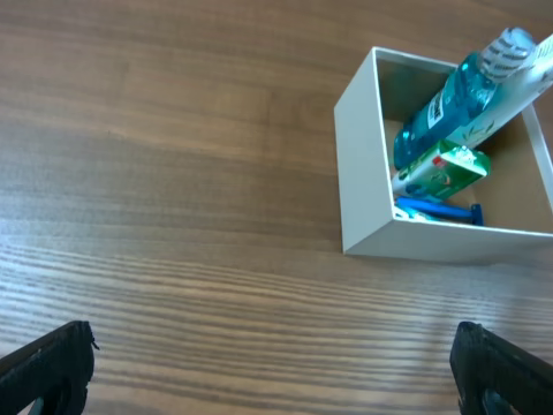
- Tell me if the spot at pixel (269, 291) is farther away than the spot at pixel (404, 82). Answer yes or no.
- No
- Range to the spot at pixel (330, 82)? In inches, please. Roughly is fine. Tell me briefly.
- Roughly 19 in.
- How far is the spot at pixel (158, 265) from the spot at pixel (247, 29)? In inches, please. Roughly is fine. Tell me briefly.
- 13 in or so.
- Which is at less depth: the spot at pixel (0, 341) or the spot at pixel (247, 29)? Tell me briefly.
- Going with the spot at pixel (0, 341).
